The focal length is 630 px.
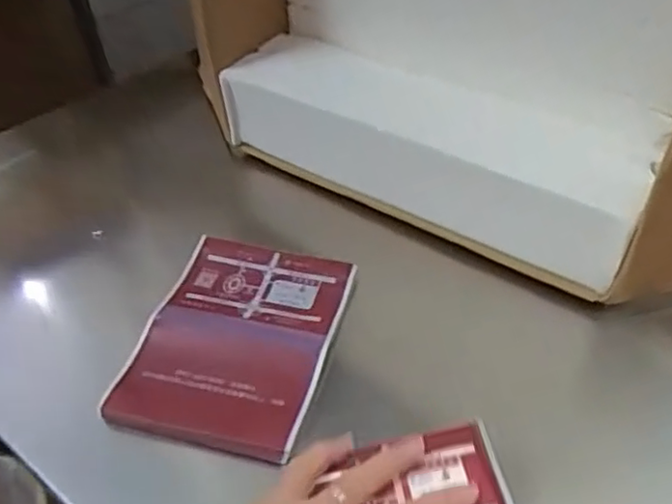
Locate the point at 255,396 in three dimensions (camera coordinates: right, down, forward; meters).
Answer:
(-0.051, 0.092, 0.404)

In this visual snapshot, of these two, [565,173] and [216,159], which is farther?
[216,159]

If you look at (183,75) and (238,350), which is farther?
(183,75)

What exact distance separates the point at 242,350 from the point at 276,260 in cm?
8.6

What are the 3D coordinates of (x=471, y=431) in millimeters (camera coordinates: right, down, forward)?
(82, 109, 380)

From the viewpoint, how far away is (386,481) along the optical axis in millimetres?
356

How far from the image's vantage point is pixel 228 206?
0.697 meters

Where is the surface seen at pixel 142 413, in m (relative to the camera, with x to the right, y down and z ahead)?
(-0.117, 0.098, 0.390)

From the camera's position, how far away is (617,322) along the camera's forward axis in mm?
463

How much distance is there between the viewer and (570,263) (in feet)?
1.473

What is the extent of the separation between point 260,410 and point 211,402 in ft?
0.107

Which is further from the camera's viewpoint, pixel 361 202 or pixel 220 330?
pixel 361 202

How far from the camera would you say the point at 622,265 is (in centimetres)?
42.7

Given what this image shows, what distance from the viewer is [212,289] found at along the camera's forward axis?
46.9 centimetres

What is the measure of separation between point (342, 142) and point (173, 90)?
293 mm

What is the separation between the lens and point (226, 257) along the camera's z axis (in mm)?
490

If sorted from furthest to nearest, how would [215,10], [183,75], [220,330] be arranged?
1. [215,10]
2. [183,75]
3. [220,330]

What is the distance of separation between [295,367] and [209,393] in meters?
0.057

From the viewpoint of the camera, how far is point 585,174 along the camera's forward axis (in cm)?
55.0

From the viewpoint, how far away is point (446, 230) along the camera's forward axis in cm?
49.5

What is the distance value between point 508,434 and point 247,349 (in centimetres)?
28.5

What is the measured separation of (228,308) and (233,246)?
6.3cm

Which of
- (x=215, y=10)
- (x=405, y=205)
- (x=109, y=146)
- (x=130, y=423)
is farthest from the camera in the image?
(x=215, y=10)
